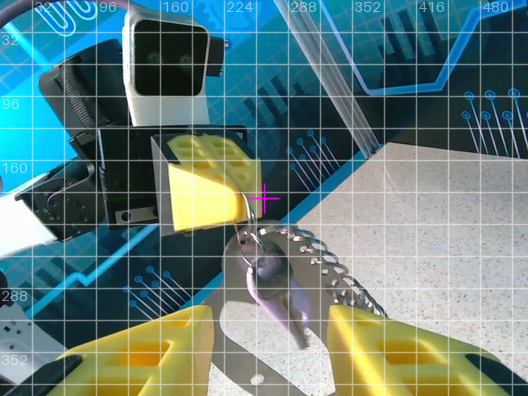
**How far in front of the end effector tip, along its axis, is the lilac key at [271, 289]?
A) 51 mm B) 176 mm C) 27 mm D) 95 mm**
A) 51 mm

